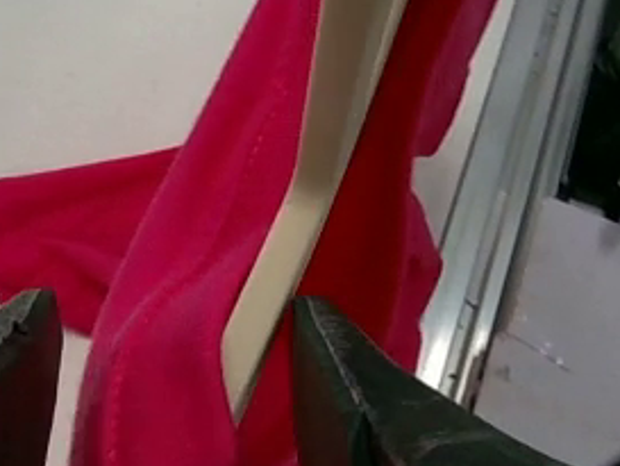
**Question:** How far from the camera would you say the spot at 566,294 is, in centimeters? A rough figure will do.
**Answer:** Close to 52 centimeters.

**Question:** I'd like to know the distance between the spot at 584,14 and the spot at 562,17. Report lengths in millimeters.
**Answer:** About 15 millimeters apart.

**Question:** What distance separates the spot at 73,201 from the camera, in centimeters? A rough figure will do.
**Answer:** 48 centimeters, roughly.

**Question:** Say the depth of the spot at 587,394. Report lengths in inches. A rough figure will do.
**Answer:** Looks like 20 inches.

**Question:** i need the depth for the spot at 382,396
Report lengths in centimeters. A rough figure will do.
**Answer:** I'd say 10 centimeters.

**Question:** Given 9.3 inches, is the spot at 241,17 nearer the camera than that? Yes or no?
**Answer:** no

